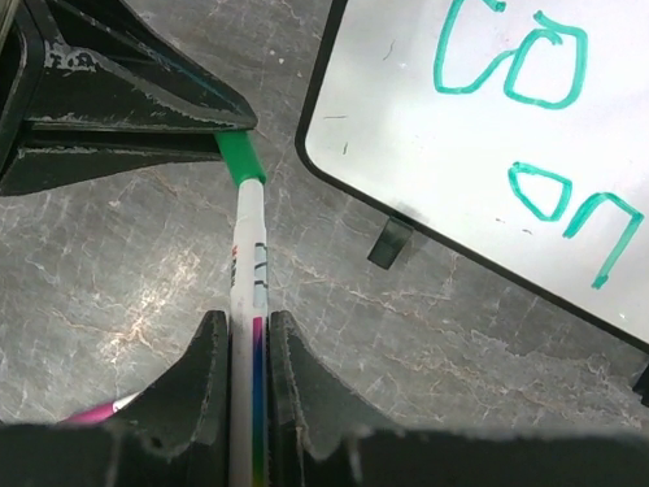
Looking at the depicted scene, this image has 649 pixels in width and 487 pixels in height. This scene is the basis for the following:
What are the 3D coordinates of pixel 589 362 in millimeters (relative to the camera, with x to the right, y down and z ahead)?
(138, 63, 310)

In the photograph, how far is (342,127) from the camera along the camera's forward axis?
0.275 meters

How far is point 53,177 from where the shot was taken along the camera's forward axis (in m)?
0.152

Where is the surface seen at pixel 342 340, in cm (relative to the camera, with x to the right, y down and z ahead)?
(0.9, 5.6, 32.2)

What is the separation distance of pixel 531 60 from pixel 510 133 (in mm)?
32

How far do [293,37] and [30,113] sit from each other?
22.3 cm

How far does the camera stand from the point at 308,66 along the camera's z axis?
0.324 metres

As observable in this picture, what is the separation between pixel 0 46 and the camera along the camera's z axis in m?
0.113

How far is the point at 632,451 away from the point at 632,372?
311 millimetres

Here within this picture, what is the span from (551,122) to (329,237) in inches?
5.24

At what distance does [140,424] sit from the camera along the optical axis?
73 mm

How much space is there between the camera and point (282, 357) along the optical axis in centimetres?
10.7

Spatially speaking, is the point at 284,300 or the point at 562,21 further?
the point at 284,300

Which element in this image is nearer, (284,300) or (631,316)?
(631,316)

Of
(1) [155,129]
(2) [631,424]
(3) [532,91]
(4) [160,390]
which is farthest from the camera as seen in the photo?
(2) [631,424]

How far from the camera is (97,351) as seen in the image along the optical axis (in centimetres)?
33.6

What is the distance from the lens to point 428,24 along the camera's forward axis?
0.224m

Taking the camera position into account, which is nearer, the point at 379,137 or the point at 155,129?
the point at 155,129

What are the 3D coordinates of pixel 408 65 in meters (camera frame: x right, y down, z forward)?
(0.034, -0.073, 0.239)

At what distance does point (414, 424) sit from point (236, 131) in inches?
8.12

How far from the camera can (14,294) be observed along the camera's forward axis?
0.341 metres

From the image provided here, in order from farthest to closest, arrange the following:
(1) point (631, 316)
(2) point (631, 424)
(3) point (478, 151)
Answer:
(2) point (631, 424)
(1) point (631, 316)
(3) point (478, 151)

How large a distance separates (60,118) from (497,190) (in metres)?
0.192
